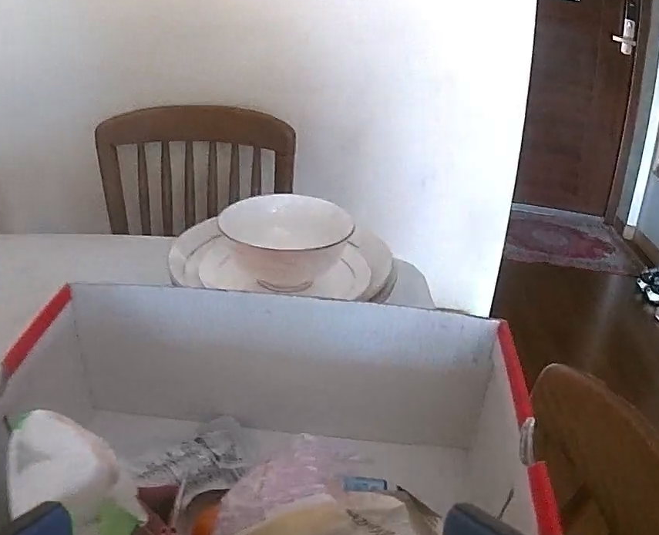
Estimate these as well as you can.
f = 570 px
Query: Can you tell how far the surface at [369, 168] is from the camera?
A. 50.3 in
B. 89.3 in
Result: A. 50.3 in
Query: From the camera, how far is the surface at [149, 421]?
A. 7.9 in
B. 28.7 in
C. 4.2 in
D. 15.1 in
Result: D. 15.1 in
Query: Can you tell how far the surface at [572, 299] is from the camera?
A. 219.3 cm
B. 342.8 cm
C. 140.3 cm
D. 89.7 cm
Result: A. 219.3 cm
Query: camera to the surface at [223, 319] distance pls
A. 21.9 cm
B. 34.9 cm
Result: B. 34.9 cm
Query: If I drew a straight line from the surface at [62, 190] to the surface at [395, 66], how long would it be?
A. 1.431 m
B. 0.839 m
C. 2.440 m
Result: B. 0.839 m
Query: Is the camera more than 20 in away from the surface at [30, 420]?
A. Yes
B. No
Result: B. No
